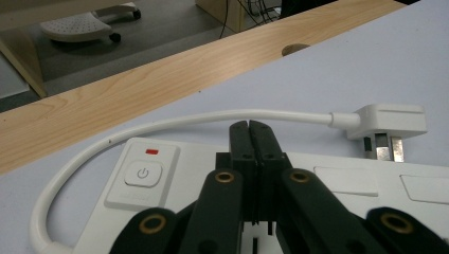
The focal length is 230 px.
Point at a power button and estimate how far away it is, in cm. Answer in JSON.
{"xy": [144, 171], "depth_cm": 11.7}
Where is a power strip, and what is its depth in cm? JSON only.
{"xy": [162, 168], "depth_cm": 12.0}
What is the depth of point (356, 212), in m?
0.105
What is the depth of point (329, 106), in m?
0.187
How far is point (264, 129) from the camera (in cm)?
9.5
